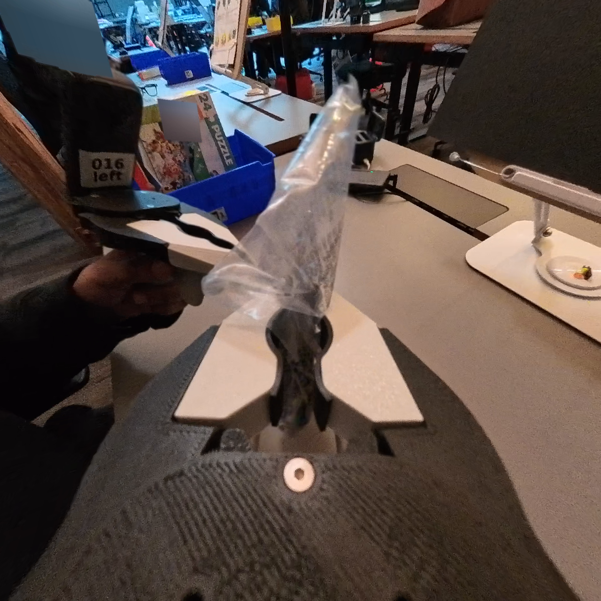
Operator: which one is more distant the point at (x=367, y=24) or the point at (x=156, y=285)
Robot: The more distant is the point at (x=367, y=24).
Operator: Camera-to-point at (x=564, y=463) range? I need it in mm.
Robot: It's 225 mm away.
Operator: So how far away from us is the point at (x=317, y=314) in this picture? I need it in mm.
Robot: About 97 mm.
